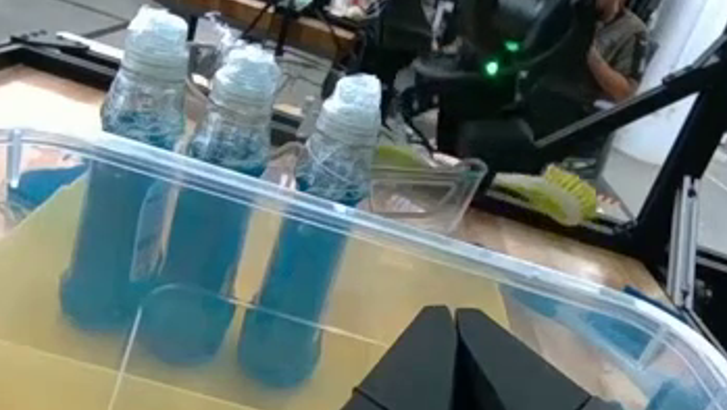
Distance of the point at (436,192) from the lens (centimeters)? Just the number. 50.2
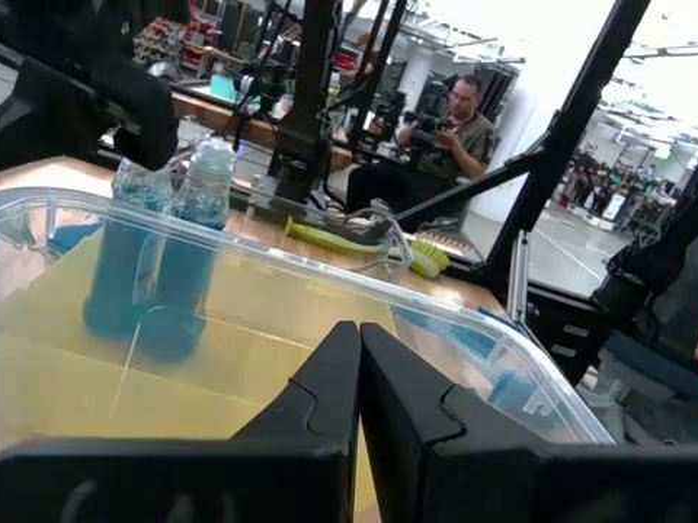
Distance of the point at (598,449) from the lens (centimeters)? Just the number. 3.6
